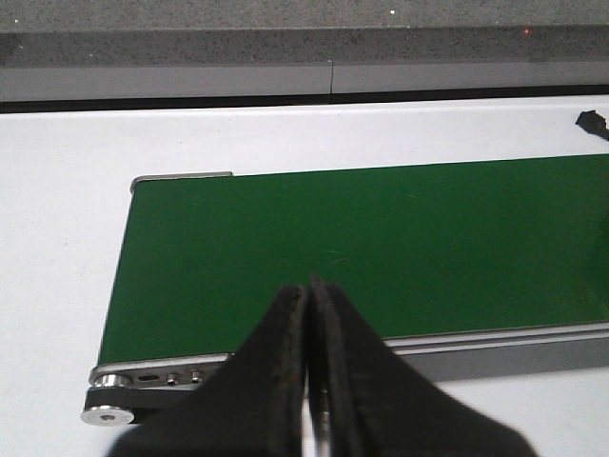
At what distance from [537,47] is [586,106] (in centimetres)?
10.2

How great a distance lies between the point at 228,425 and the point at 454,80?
556 millimetres

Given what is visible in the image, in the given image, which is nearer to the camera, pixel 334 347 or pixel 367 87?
pixel 334 347

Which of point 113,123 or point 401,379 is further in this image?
point 113,123

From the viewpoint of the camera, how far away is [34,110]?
0.540m

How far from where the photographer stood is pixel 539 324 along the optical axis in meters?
0.292

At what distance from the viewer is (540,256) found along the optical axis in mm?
326

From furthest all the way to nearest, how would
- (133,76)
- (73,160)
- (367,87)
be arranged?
(367,87)
(133,76)
(73,160)

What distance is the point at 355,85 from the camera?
0.549 meters

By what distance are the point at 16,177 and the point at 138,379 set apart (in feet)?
0.979

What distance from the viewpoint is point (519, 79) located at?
560mm

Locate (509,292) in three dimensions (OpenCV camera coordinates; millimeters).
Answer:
(133, 56, 306)

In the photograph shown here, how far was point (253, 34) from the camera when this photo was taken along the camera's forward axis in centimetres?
48.4

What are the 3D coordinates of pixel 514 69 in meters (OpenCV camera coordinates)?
(0.243, -0.160, 0.547)

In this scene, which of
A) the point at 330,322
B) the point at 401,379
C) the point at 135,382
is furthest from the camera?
the point at 135,382

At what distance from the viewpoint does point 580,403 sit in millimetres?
324

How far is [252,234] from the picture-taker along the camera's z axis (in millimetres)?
338

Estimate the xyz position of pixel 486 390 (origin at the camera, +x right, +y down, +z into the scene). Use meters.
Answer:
(0.127, 0.129, 0.330)

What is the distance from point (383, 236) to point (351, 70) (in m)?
0.261

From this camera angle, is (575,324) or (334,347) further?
(575,324)

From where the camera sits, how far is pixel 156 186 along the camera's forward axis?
36.7 centimetres

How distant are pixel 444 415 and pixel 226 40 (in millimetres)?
481

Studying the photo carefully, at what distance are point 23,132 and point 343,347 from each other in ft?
1.774
